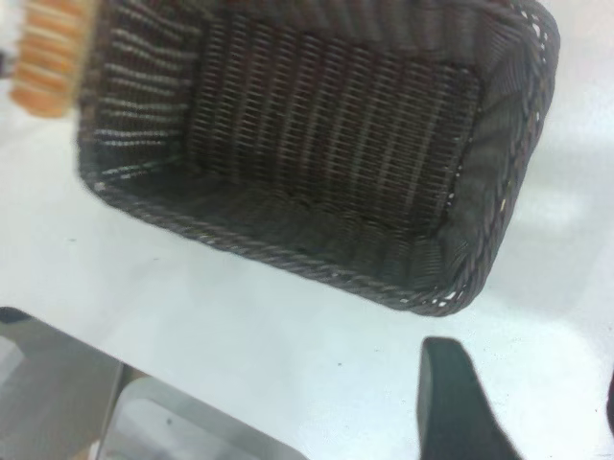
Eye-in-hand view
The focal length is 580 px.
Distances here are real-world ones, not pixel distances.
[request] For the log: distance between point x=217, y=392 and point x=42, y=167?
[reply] approx. 27.0cm
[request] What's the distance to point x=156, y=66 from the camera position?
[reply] approx. 43.2cm
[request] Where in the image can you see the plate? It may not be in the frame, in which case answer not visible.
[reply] not visible
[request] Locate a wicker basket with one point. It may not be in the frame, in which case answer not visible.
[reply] x=317, y=154
